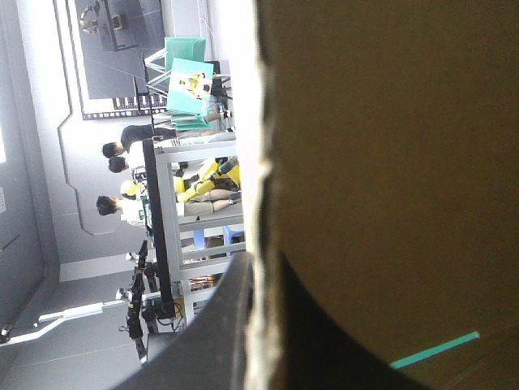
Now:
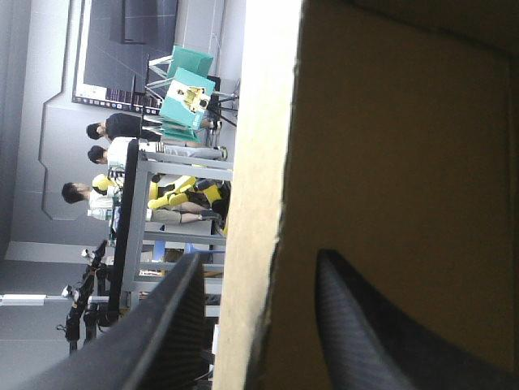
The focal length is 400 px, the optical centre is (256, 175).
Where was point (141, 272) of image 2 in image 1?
[185, 261]
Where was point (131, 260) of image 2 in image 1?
[173, 251]
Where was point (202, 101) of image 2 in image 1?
[205, 86]
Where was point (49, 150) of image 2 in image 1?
[74, 171]
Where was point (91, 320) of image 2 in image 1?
[149, 315]
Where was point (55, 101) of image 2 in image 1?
[68, 124]
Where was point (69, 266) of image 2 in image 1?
[120, 275]
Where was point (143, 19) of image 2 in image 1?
[130, 21]
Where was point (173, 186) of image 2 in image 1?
[197, 176]
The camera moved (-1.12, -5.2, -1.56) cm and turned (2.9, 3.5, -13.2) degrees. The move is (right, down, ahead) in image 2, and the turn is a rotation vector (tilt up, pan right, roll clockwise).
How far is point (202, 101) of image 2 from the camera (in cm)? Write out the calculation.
In image 1: (205, 86)
Lens distortion: small
Corrected for the turn = (205, 86) rotated by (-2.9, -3.5, 13.2) degrees = (200, 94)
Parallax in y = 94 - 101 = -7 px, too small to triangulate
Depth: about 330.9 cm
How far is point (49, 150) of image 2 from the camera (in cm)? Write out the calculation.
In image 1: (74, 171)
Lens distortion: small
Corrected for the turn = (74, 171) rotated by (-2.9, -3.5, 13.2) degrees = (48, 146)
Parallax in y = 146 - 150 = -4 px, too small to triangulate
Depth: about 544.0 cm
